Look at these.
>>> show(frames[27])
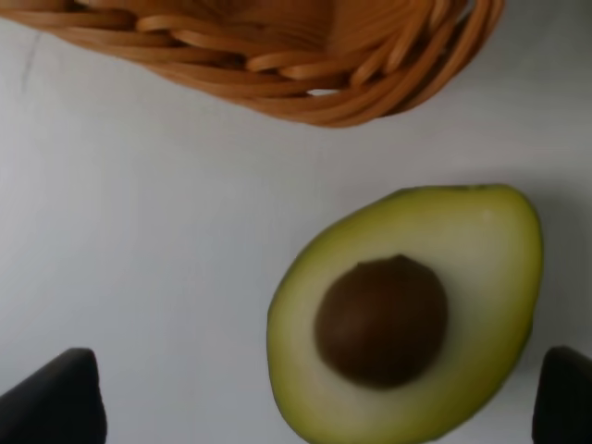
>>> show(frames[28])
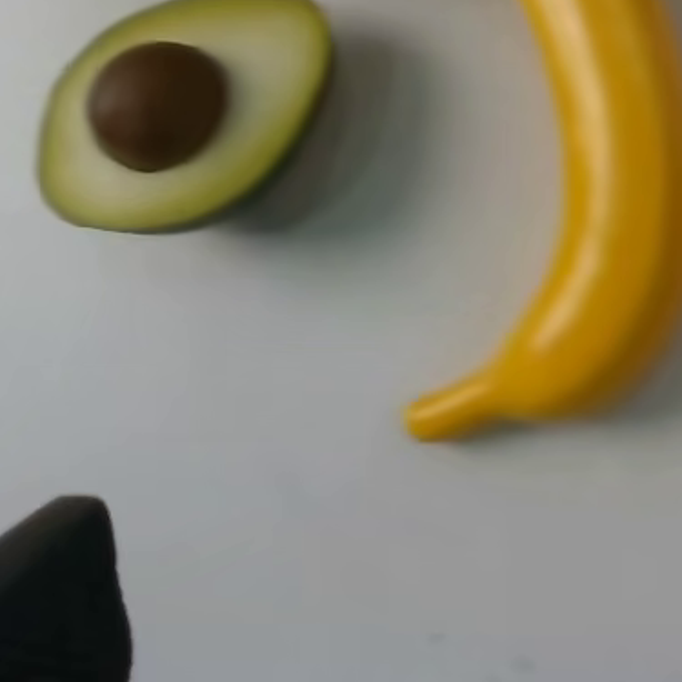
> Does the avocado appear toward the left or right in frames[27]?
right
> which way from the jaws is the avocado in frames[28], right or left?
left
